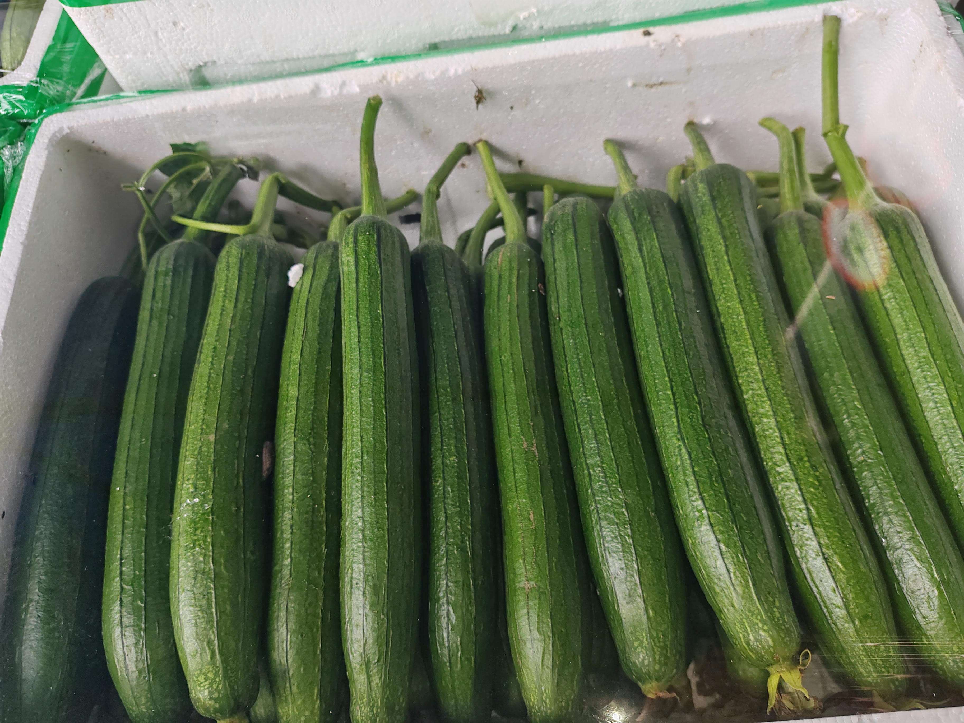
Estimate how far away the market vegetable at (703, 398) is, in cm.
45.6
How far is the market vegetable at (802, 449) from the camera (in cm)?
45.3
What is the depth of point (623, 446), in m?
0.430
